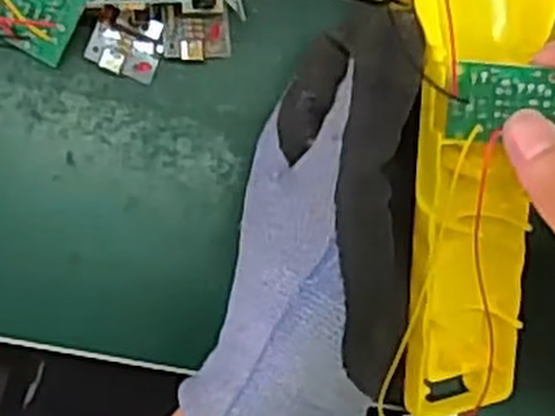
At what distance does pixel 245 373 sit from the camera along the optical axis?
0.28 meters

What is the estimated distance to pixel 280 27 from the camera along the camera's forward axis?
34.5 cm

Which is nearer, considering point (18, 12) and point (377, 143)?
point (377, 143)

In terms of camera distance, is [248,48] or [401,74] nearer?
[401,74]

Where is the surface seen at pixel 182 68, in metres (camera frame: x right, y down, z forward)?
(-0.035, -0.052, 0.338)

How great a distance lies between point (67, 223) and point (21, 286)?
0.03 m

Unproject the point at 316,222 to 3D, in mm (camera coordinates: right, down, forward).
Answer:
(11, 4, 264)

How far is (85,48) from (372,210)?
0.416 ft

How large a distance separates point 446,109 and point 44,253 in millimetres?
156

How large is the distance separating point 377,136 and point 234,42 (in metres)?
0.09

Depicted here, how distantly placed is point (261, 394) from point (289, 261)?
4.1 centimetres

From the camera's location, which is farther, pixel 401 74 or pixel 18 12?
pixel 18 12

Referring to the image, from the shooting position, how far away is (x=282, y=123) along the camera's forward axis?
299 mm

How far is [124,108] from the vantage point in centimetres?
33.6

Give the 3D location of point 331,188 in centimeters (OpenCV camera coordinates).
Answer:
(1.5, -0.6, 26.4)

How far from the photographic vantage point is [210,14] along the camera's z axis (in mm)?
330

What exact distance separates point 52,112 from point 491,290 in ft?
0.56

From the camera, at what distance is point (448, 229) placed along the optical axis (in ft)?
1.01

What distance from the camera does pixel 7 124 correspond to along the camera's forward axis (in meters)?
0.33

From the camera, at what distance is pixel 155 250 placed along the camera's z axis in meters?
0.34

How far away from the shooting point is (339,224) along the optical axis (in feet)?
0.86
